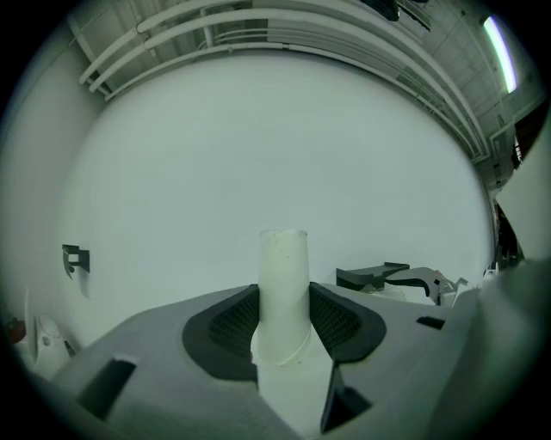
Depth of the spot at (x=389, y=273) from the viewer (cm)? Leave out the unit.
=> 20.9
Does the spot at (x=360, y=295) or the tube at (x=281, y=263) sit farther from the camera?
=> tube at (x=281, y=263)
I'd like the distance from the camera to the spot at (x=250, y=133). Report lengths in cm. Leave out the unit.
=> 37.0
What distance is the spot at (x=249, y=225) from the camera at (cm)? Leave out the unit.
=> 30.5
